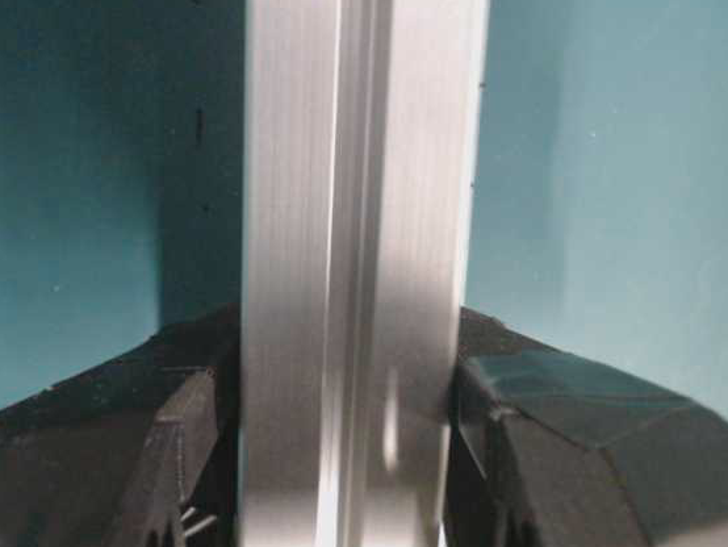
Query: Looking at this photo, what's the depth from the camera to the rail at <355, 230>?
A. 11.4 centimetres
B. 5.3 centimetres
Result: A.
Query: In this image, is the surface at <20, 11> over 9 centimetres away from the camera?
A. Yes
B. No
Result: A.
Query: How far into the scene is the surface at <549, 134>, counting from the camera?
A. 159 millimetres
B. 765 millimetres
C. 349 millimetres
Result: A.
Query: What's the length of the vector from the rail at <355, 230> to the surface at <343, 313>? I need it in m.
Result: 0.012 metres
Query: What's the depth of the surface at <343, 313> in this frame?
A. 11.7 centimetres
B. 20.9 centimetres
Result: A.
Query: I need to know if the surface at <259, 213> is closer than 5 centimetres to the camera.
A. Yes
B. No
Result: B.
